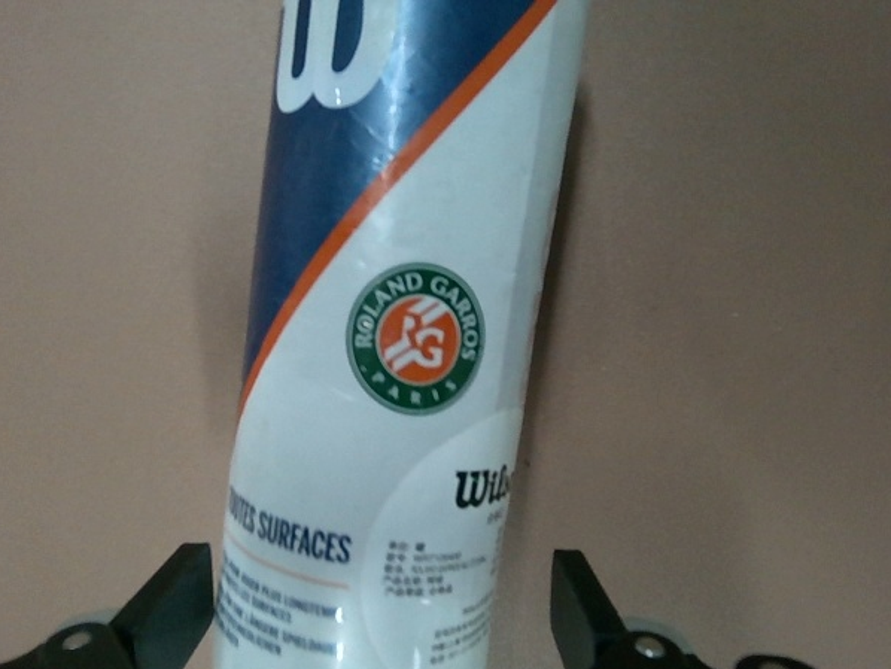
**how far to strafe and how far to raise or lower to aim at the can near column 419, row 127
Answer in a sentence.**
That's 1.1cm to the right and 11.0cm up.

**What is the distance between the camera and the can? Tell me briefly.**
Approximately 10.4cm.

